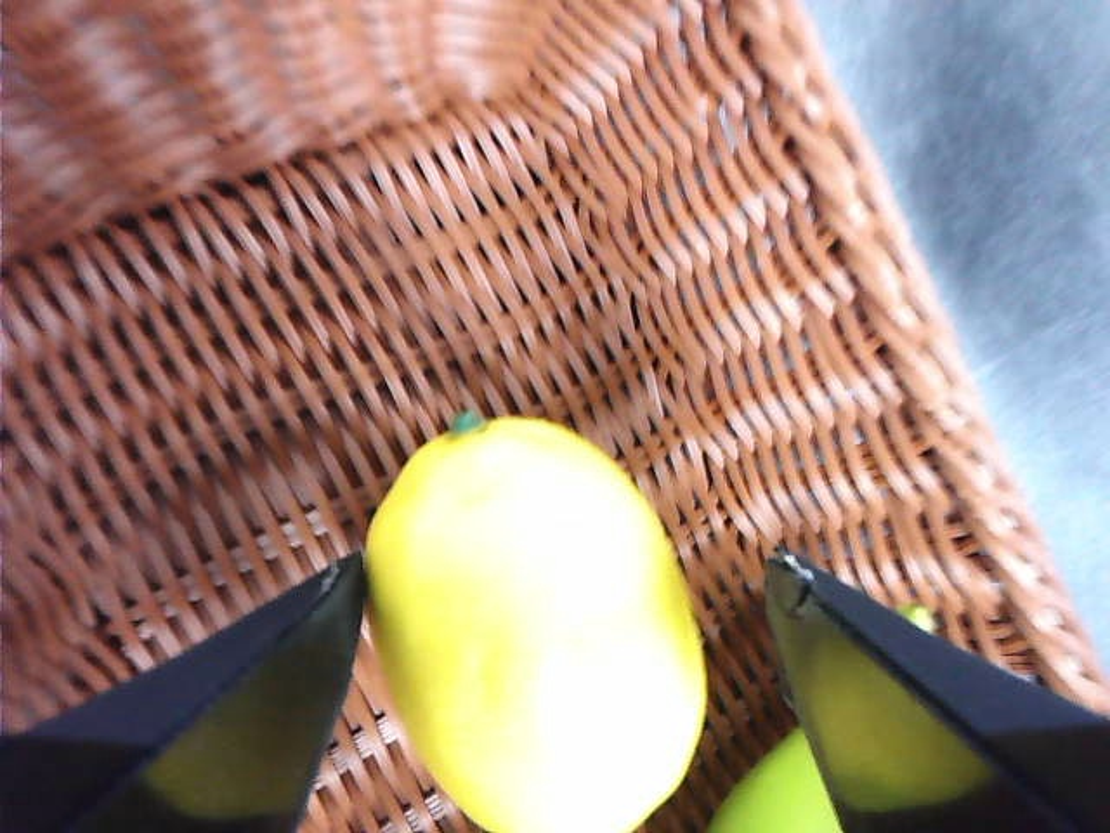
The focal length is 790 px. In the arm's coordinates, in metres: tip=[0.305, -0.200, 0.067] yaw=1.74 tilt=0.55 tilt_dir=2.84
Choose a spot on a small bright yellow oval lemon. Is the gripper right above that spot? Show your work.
Small bright yellow oval lemon: at (529, 627)
Spot straight below the gripper: (567, 577)
Error right in the picture ≈ -0.008 m
Error up in the picture ≈ -0.007 m
Picture right, in the arm's axes = (cos(yaw), sin(yaw)) = (cos(1.74), sin(1.74)) = (-0.168, 0.986)
Picture up, in the arm's axes = (-sin(yaw), cos(yaw)) = (-0.986, -0.168)
Move = error right × picture right + error up × picture up = -0.008 × (-0.168, 0.986) + (-0.007) × (-0.986, -0.168) = (0.008, -0.007) m
Goal = tip + move = (0.305, -0.200) + (0.008, -0.007) = (0.313, -0.207) m
Distance to move = √(0.008² + (-0.007)²) = 0.011 m
Lined up (within 0.02 m)? 0.011 < 0.02, so yes
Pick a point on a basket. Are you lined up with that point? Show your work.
Basket: at (522, 228)
Spot straight below the gripper: (567, 577)
Error right in the picture ≈ 0.001 m
Error up in the picture ≈ 0.077 m
Picture right, in the arm's axes = (cos(yaw), sin(yaw)) = (cos(1.74), sin(1.74)) = (-0.168, 0.986)
Picture up, in the arm's axes = (-sin(yaw), cos(yaw)) = (-0.986, -0.168)
Move = error right × picture right + error up × picture up = 0.001 × (-0.168, 0.986) + 0.077 × (-0.986, -0.168) = (-0.076, -0.012) m
Goal = tip + move = (0.305, -0.200) + (-0.076, -0.012) = (0.229, -0.212) m
Distance to move = √((-0.076)² + (-0.012)²) = 0.077 m
Lined up (within 0.02 m)? 0.077 ≥ 0.02, so no
